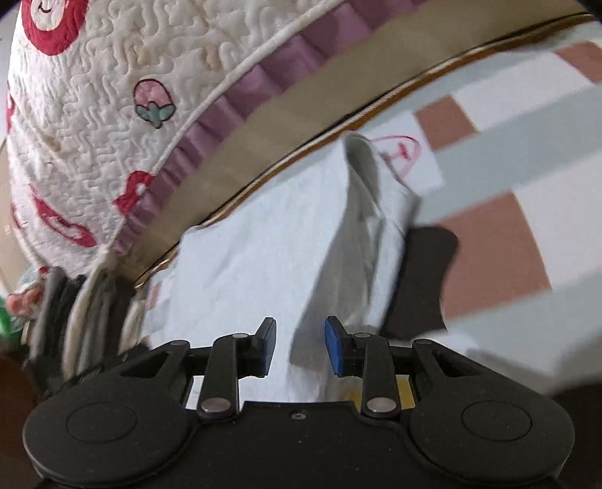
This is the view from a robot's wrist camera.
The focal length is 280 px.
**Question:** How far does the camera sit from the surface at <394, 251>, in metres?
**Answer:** 0.179 metres

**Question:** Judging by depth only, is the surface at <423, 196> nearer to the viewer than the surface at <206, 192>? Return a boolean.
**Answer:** True

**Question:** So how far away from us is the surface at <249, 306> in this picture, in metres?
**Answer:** 0.257 metres

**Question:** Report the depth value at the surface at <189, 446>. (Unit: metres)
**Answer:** 0.043 metres

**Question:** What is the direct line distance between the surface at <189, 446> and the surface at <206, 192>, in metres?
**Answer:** 0.437 metres

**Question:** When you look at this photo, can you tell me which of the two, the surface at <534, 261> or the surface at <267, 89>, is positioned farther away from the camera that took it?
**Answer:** The surface at <267, 89>

